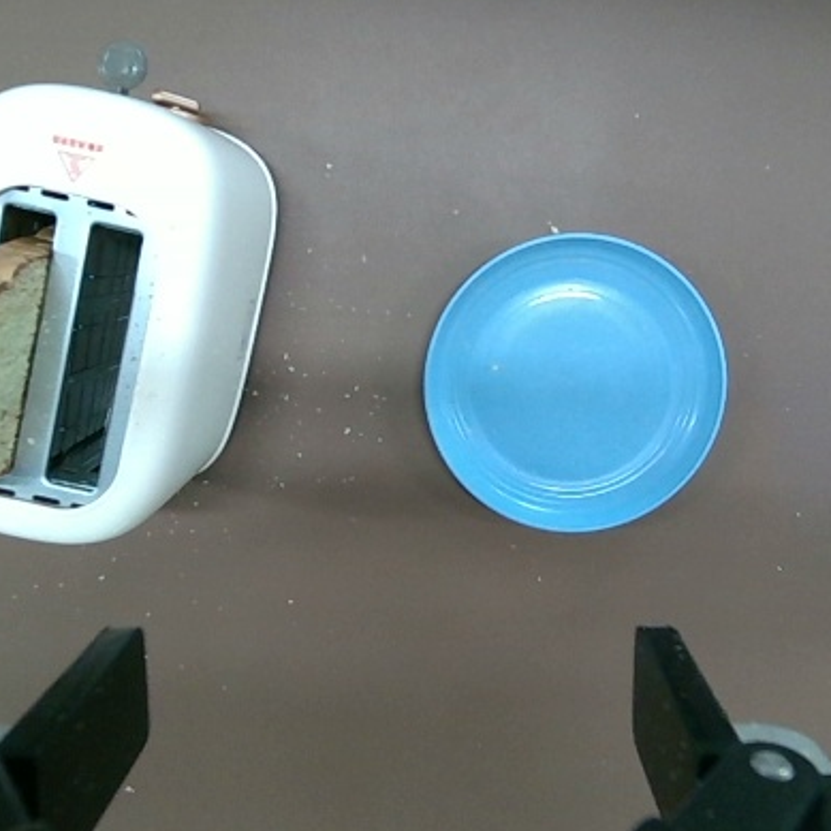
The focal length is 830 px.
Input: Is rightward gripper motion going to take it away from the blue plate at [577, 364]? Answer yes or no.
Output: no
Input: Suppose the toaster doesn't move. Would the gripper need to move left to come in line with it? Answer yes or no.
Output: yes
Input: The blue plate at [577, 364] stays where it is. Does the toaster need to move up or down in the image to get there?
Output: down
